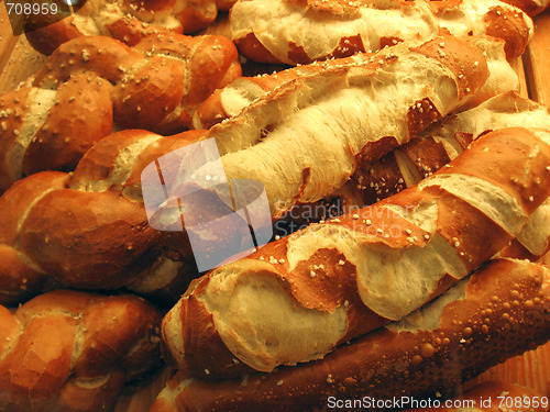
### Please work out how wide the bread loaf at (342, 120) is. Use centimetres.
5.2 cm.

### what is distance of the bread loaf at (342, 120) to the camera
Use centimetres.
37.2 cm.

